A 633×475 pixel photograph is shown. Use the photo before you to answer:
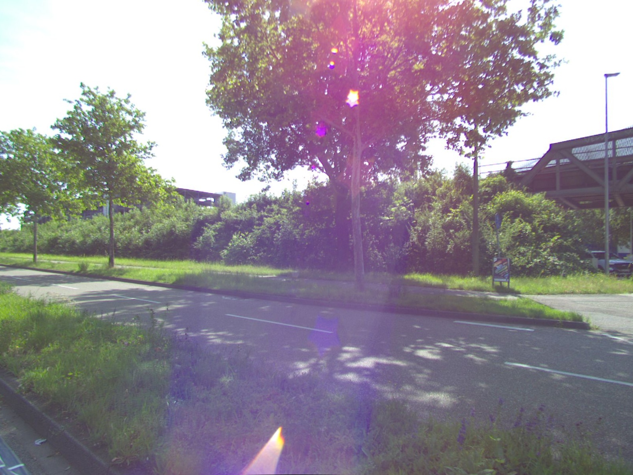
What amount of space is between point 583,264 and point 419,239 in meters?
7.98

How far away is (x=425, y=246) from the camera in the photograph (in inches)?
915

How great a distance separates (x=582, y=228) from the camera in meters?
22.6

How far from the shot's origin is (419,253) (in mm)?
23351

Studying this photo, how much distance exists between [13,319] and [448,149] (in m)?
14.1

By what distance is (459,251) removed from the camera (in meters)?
21.0

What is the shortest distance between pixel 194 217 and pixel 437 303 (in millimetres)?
33249

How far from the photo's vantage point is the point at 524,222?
72.4 feet

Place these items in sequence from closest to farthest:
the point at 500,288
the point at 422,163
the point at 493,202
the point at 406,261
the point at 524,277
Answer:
the point at 422,163 → the point at 500,288 → the point at 524,277 → the point at 406,261 → the point at 493,202

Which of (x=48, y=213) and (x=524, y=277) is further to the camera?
(x=48, y=213)

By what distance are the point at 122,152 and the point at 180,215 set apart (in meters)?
22.9

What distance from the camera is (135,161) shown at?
2196cm

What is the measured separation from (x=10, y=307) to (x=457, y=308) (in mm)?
9743

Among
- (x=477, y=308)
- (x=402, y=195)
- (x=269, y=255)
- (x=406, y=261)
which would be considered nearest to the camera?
(x=477, y=308)

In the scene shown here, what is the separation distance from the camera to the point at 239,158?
23.2 meters

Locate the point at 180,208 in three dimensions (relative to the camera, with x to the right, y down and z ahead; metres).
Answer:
(-17.79, -3.75, 50.90)

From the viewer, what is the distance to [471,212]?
877 inches

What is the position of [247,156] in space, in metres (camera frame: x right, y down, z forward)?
(-4.68, -5.33, 26.51)

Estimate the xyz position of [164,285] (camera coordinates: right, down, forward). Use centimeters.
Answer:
(-646, 201, 1649)

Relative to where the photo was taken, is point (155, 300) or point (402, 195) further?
point (402, 195)

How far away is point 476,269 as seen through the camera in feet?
62.7

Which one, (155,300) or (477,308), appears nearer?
(477,308)

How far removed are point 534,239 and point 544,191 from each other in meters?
8.88
